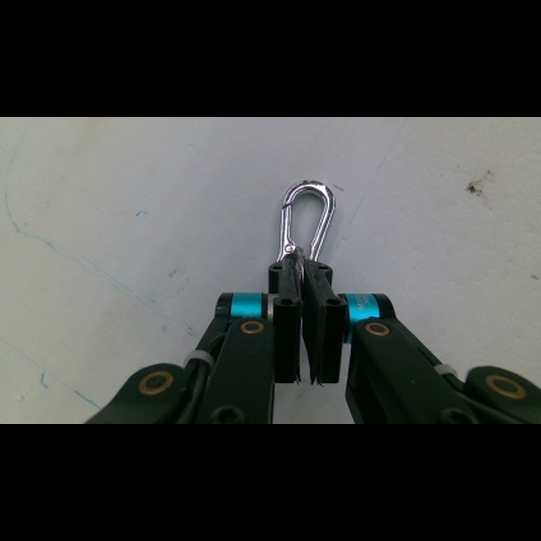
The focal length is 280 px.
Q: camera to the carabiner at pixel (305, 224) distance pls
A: 124 millimetres.
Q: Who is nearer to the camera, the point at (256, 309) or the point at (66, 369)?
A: The point at (256, 309).
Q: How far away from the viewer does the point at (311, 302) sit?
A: 82 millimetres.
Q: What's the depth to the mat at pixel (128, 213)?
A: 134 millimetres.
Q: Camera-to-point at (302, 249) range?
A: 122 millimetres.
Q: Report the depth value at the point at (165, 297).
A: 126 millimetres.
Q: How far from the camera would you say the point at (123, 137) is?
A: 139 millimetres.
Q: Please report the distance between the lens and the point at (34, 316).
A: 132 millimetres.
